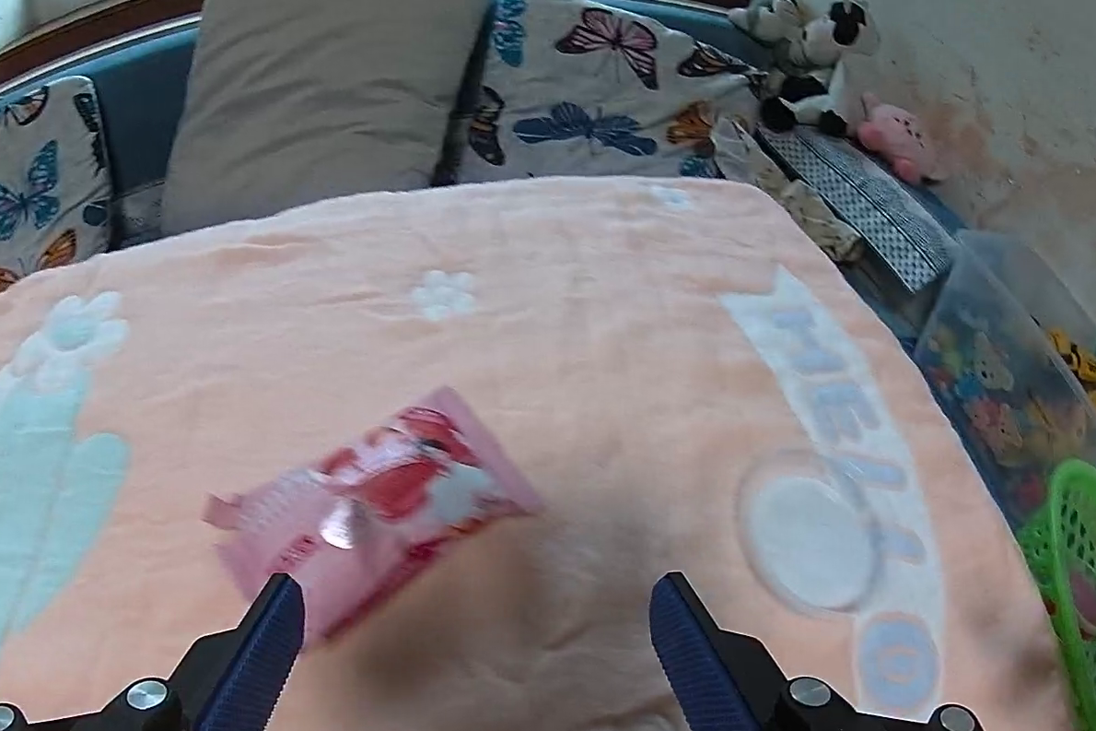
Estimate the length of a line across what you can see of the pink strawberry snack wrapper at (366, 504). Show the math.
Physical size ≈ 6.0 cm
Edge pixels: (333, 450), (411, 579)
Size in pixels = sqrt((411 - 333)^2 + (579 - 450)^2) = 151 px
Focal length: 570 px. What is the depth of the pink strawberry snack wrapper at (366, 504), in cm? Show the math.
Distance = focal length * physical size / size in pixels = 570 * 6.0 / 151 = 22.6 cm
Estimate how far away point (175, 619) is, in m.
0.210
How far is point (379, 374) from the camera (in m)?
0.293
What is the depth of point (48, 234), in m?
0.780
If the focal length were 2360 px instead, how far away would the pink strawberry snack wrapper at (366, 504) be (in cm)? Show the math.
Distance = focal length * physical size / size in pixels = 2360 * 6.0 / 151 = 93.8 cm
